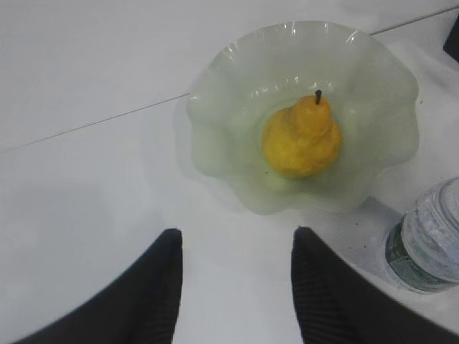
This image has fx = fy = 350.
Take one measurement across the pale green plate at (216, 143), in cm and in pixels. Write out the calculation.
Actual size ≈ 20.9 cm
Edge pixels: (190, 123), (414, 109)
Apparent size = √((414 - 190)² + (123 - 109)²) = 224 px
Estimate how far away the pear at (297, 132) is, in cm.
33.1
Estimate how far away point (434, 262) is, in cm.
21.5
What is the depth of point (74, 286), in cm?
35.9
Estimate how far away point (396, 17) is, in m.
0.44
